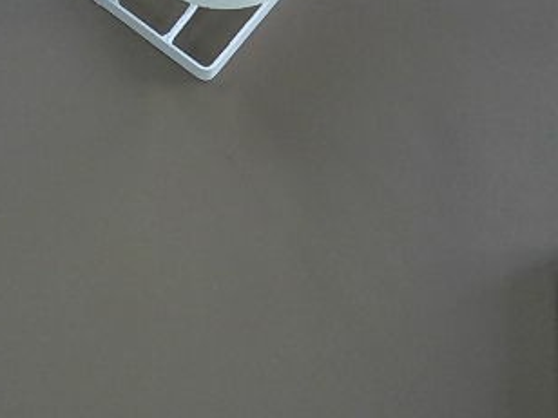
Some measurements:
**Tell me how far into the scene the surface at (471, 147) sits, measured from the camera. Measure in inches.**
16.1

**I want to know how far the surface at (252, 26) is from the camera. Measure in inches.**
16.1

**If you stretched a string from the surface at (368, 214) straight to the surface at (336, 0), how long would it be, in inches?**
4.3

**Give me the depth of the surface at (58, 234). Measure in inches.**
15.0

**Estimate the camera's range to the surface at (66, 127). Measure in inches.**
15.4

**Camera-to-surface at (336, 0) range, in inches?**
16.5

